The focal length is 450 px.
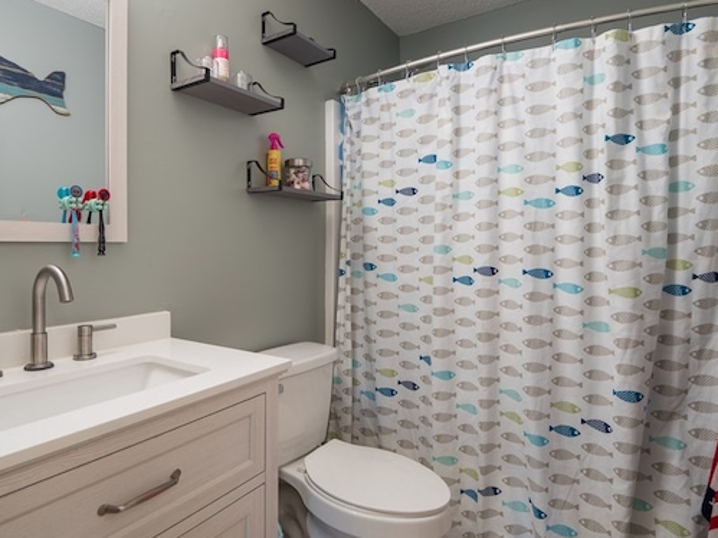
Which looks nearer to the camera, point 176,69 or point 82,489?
point 82,489

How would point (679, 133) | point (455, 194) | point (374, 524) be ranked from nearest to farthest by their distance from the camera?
1. point (374, 524)
2. point (679, 133)
3. point (455, 194)

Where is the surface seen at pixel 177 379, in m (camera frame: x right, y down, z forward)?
(-0.46, 0.28, 1.13)

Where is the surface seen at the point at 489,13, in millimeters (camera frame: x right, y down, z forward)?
(703, -1386, 2464)

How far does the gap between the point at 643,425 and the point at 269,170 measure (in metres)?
1.55

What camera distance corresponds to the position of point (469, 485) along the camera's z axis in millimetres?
1831

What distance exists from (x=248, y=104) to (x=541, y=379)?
4.69 ft

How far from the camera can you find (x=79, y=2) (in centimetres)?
114

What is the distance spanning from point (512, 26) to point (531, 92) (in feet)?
3.27

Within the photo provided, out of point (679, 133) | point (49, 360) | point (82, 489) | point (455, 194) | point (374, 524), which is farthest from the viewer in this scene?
point (455, 194)

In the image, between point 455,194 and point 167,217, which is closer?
point 167,217

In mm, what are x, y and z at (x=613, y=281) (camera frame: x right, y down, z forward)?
(837, 38, 1557)

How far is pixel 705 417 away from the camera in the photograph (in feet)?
4.99

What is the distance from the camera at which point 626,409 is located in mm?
1541

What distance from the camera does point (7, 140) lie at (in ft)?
3.35

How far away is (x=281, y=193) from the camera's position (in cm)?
170

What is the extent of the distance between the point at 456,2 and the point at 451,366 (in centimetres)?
184

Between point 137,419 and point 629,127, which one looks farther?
point 629,127

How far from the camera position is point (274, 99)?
5.11 ft

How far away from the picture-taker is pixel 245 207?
1.67m

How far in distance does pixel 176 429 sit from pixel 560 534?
1.48 m

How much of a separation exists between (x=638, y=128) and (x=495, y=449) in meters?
1.24

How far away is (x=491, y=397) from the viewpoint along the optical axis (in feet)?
5.86
